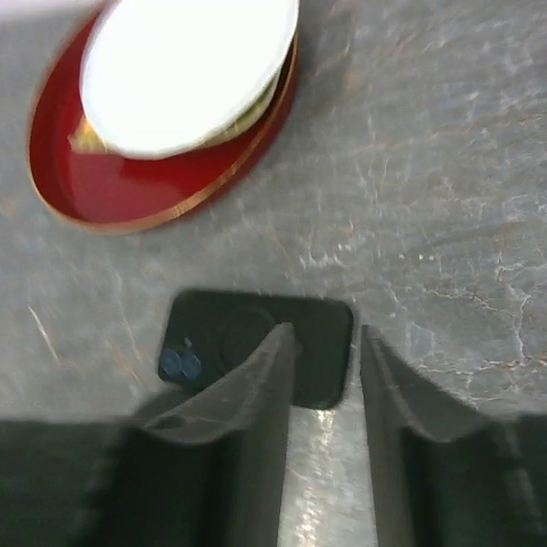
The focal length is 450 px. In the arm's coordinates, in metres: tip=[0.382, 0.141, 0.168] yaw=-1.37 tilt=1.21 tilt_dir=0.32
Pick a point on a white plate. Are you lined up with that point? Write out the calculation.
White plate: at (173, 68)
Where the gripper would land if it went straight down: (403, 380)
Offset right in the image ≈ -0.182 m
Offset up in the image ≈ 0.273 m
Image right, in the arm's axes = (cos(yaw), sin(yaw)) = (cos(-1.37), sin(-1.37)) = (0.199, -0.980)
Image up, in the arm's axes = (-sin(yaw), cos(yaw)) = (0.980, 0.199)
Move = offset right × image right + offset up × image up = -0.182 × (0.199, -0.980) + 0.273 × (0.980, 0.199) = (0.231, 0.233) m
Target = tip + move = (0.382, 0.141) + (0.231, 0.233) = (0.613, 0.374) m
Distance to move = √(0.231² + 0.233²) = 0.328 m
Lined up (within 0.02 m)? 0.328 ≥ 0.02, so no
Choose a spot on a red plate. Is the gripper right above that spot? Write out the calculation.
Red plate: at (105, 193)
Where the gripper would land if it went straight down: (403, 380)
Offset right in the image ≈ -0.276 m
Offset up in the image ≈ 0.186 m
Image right, in the arm's axes = (cos(yaw), sin(yaw)) = (cos(-1.37), sin(-1.37)) = (0.199, -0.980)
Image up, in the arm's axes = (-sin(yaw), cos(yaw)) = (0.980, 0.199)
Move = offset right × image right + offset up × image up = -0.276 × (0.199, -0.980) + 0.186 × (0.980, 0.199) = (0.127, 0.307) m
Target = tip + move = (0.382, 0.141) + (0.127, 0.307) = (0.509, 0.448) m
Distance to move = √(0.127² + 0.307²) = 0.332 m
Lined up (within 0.02 m)? 0.332 ≥ 0.02, so no
